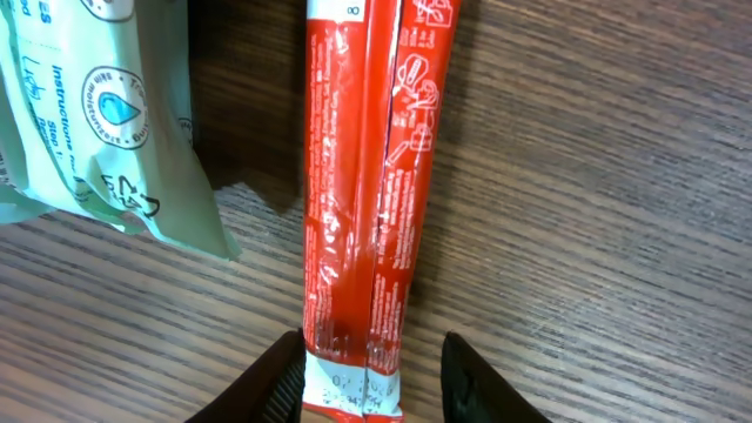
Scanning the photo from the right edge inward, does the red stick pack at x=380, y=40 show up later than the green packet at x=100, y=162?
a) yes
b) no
b)
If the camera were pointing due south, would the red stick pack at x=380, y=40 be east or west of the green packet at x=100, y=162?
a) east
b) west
b)
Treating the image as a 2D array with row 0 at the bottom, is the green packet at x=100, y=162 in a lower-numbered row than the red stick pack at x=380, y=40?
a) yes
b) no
a)
